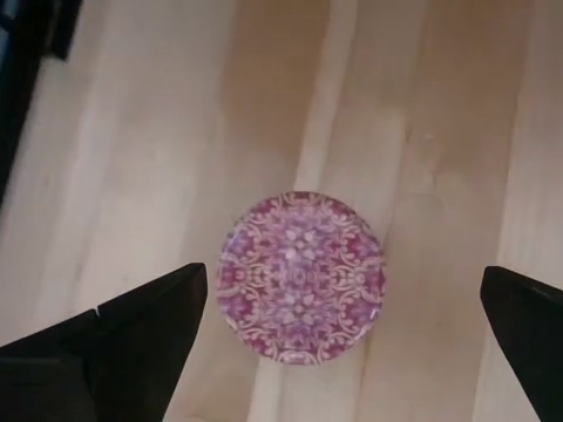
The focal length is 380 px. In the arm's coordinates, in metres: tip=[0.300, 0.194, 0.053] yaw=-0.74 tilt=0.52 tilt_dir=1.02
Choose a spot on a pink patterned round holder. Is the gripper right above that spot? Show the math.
Pink patterned round holder: pixel (302, 261)
Spot straight below the gripper: (344, 280)
Gap right in the picture: about -0.015 m
Gap up in the picture: about 0.007 m
Picture right, in the arm's axes = (cos(yaw), sin(yaw)) = (cos(-0.74), sin(-0.74)) = (0.738, -0.674)
Picture up, in the arm's axes = (-sin(yaw), cos(yaw)) = (0.674, 0.738)
Move = gap right * picture right + gap up * picture up = -0.015 * (0.738, -0.674) + 0.007 * (0.674, 0.738) = (-0.006, 0.015) m
Goal = tip + move = (0.300, 0.194) + (-0.006, 0.015) = (0.294, 0.209) m
Length of the move = sqrt((-0.006)^2 + 0.015^2) = 0.016 m
Lined up (within 0.02 m)? 0.016 < 0.02, so yes
